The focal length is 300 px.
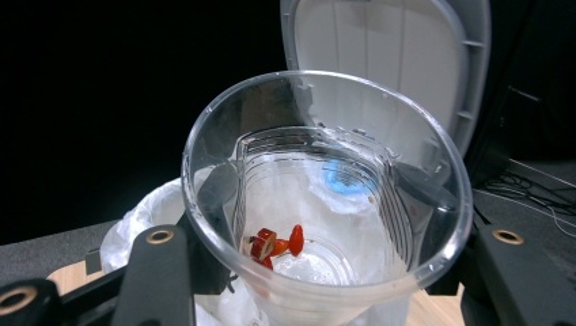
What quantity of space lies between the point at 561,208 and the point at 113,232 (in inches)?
88.76

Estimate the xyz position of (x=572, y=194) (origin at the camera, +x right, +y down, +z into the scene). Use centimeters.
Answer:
(165.7, 18.7, 170.7)

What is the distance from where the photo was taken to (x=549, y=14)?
1200mm

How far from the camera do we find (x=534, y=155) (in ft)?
6.040

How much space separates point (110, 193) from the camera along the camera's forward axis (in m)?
0.921

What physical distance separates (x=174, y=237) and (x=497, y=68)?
5.328ft

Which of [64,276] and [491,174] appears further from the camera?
[491,174]

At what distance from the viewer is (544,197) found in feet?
5.766

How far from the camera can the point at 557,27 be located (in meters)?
1.272

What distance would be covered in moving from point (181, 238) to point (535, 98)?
71.34 inches

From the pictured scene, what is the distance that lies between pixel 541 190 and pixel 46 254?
2641 mm

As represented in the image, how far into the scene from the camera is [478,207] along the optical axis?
165.8 centimetres

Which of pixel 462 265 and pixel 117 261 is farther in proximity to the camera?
pixel 117 261

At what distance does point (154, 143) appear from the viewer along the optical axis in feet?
2.927

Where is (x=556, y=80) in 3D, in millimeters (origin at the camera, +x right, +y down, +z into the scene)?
(1424, -434, 1555)

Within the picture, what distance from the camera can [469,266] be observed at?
0.071 meters

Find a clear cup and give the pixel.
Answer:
[326, 204]

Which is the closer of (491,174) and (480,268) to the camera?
(480,268)
